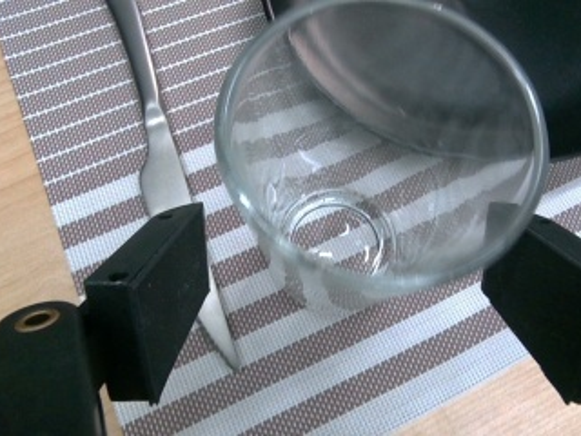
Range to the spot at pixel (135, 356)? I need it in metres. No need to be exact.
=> 0.07 m or so.
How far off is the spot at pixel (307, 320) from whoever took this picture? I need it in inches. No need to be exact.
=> Its depth is about 7 in.
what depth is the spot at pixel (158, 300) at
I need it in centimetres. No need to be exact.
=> I'd estimate 8 cm.
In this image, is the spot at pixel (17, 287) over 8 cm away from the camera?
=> Yes.
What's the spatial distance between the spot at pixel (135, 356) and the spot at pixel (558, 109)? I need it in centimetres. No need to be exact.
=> Close to 20 cm.
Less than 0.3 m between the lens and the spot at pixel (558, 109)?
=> Yes.
